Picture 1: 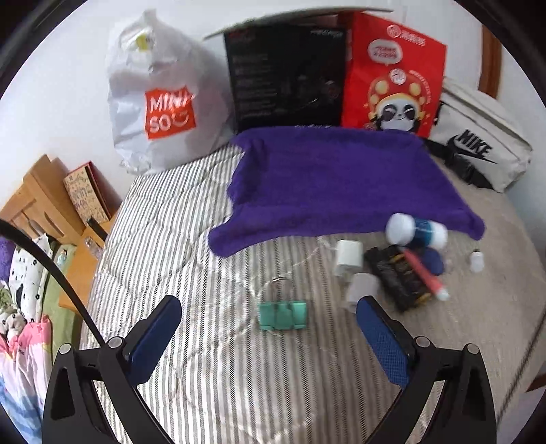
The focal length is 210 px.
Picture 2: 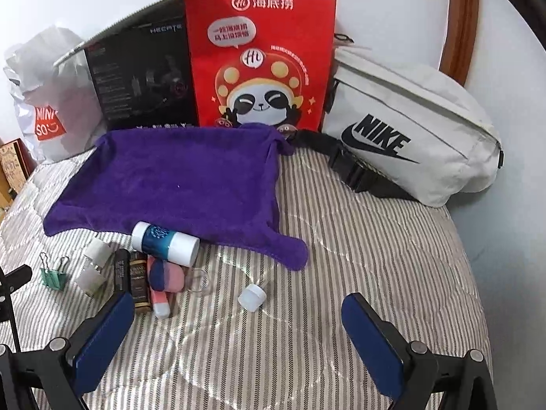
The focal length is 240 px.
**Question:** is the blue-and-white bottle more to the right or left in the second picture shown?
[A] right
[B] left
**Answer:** B

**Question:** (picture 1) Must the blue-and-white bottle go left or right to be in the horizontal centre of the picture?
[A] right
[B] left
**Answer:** B

